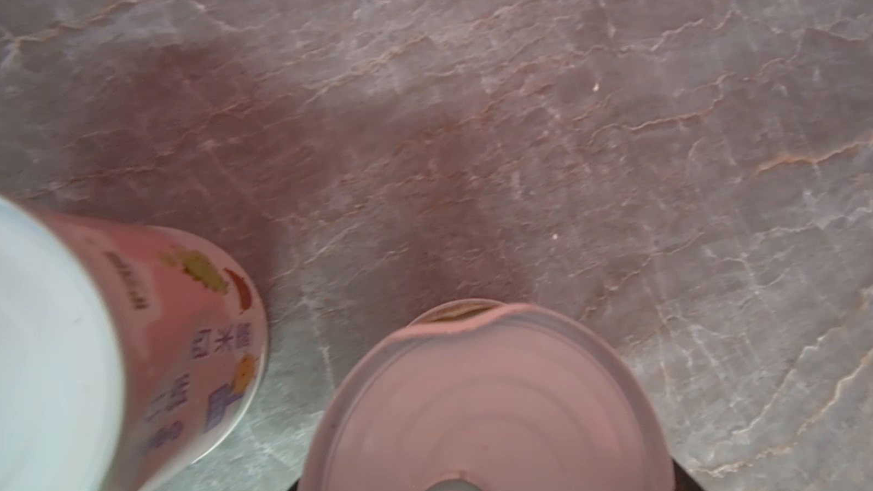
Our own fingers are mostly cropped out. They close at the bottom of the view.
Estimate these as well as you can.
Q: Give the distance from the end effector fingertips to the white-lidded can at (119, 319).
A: 8.5 centimeters
